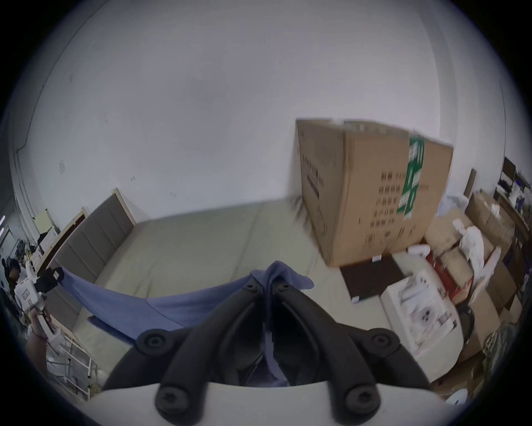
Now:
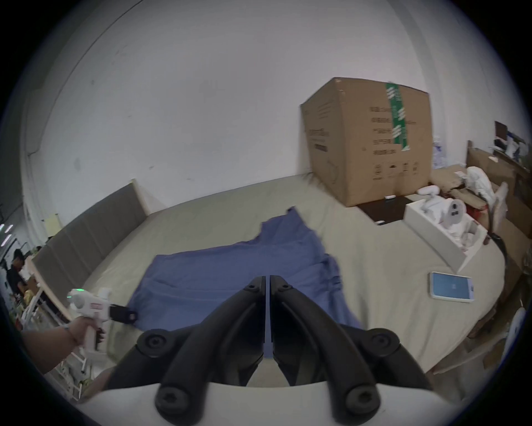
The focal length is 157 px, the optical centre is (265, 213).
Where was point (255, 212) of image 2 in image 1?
[236, 257]
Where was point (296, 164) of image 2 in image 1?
[285, 186]
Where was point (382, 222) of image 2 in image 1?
[358, 300]
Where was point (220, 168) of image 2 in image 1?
[204, 186]
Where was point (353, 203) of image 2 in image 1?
[337, 264]
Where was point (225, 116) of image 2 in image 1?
[209, 130]
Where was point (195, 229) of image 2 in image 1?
[178, 267]
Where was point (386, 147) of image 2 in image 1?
[386, 217]
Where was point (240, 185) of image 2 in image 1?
[225, 204]
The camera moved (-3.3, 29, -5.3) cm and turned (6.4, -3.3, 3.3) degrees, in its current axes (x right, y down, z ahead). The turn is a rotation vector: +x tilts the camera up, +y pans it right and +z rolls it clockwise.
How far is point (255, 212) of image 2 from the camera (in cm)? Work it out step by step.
In image 1: (236, 257)
Lens distortion: small
Corrected for the turn = (236, 257) rotated by (-6.4, 3.3, -3.3) degrees = (247, 278)
Shift in y = 278 - 212 = 66 px
Pixels from centre = 278 - 213 = 65 px
Depth = (focal length * move down - pixels from centre * move ahead) / shift = (157 * 29 - 65 * (-5.3)) / 66 = (4553 - (-344.5)) / 66 = 4897.5 / 66 = 74.2 cm
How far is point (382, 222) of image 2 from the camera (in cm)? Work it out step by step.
In image 1: (358, 300)
Lens distortion: too large to triangulate
Depth by eye: about 44.2 cm
